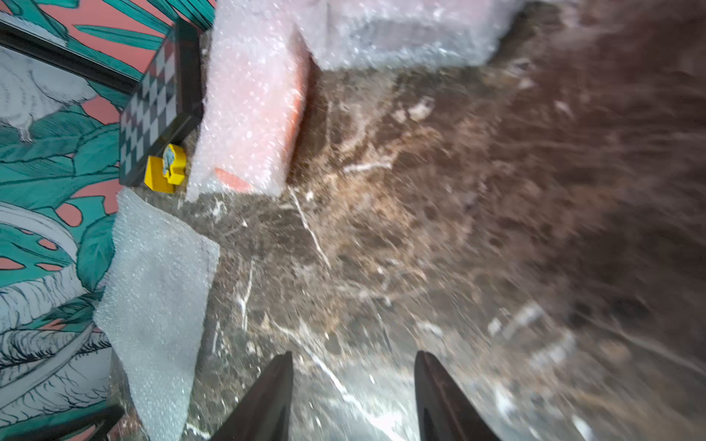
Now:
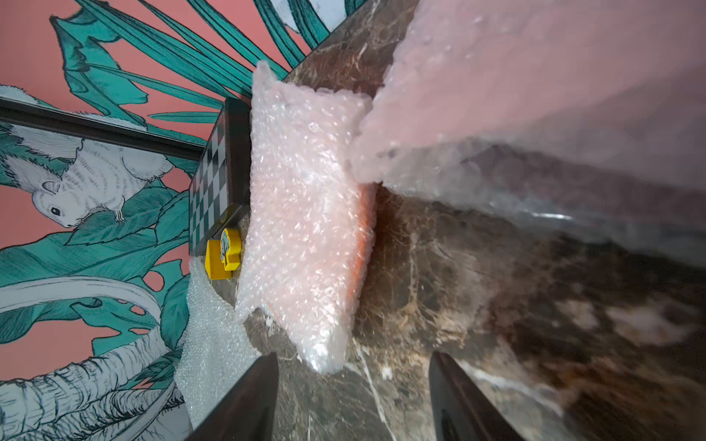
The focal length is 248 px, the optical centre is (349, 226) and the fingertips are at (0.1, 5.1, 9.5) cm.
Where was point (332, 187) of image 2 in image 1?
[278, 60]
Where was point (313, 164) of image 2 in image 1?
[266, 43]
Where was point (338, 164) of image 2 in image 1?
[282, 43]
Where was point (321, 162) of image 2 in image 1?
[272, 41]
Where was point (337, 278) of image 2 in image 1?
[279, 124]
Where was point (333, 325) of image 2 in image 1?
[275, 155]
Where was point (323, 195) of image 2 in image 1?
[271, 66]
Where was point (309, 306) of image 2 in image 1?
[258, 146]
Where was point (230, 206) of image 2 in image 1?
[178, 116]
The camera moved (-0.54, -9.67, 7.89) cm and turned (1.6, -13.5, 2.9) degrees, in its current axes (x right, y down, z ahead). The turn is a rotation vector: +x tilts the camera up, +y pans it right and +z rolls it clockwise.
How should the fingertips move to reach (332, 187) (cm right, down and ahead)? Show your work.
In image 1: (278, 60)
Lens distortion: small, but non-square pixels can throw off triangulation
Estimated depth: about 13.0 cm
Right of the camera = (x - centre x) * depth / focal length = (332 - 349) * 13.0 / 248 = -0.9 cm
Down from the camera = (y - centre y) * depth / focal length = (187 - 226) * 13.0 / 248 = -2.0 cm
From the fingertips = (right, down, depth) - fingertips = (-0.9, -2.0, 13.0) - (0.1, 5.1, 9.5) = (-1.0, -7.1, 3.5) cm
Between the fingers? no
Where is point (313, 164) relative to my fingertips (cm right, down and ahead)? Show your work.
In image 1: (266, 43)
Lens distortion: small, but non-square pixels can throw off triangulation
Estimated depth: about 13.2 cm
Right of the camera: about -1.9 cm
Down from the camera: about -3.0 cm
From the fingertips = (right, down, depth) - fingertips = (-1.9, -3.0, 13.2) - (0.1, 5.1, 9.5) = (-2.0, -8.1, 3.7) cm
Between the fingers? no
